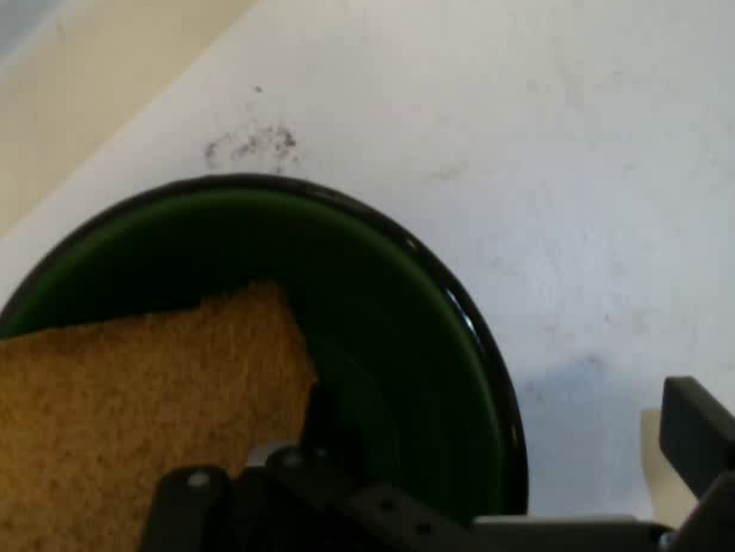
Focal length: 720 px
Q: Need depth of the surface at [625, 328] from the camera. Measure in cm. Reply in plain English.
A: It's about 22.0 centimeters away.
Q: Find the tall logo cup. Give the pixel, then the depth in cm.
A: The camera can't see the tall logo cup from here.
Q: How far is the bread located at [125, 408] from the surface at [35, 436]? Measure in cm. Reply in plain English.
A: I get 2.4 centimeters.
